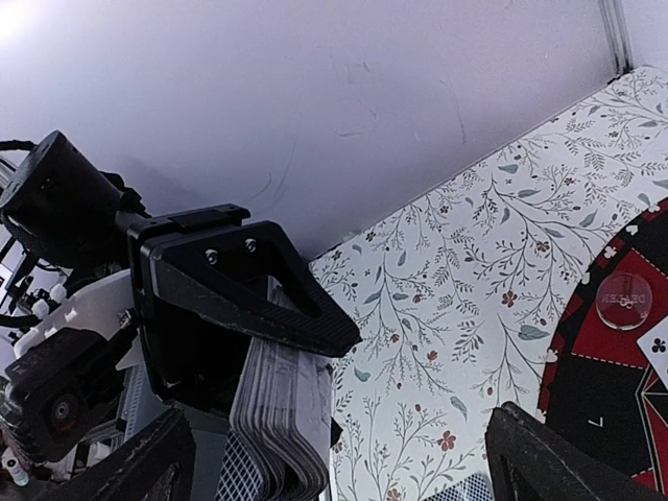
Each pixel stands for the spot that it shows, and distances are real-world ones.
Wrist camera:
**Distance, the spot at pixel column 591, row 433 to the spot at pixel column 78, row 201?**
Roughly 40.4 cm in a straight line.

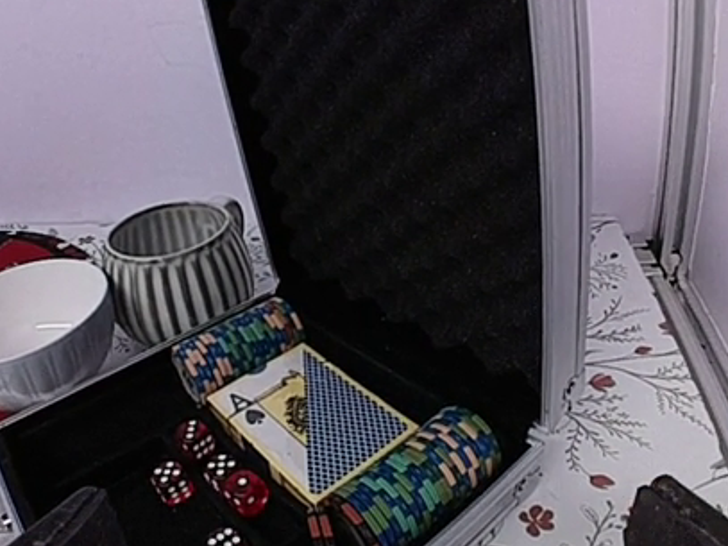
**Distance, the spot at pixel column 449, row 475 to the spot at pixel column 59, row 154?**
Roughly 50.5 cm in a straight line.

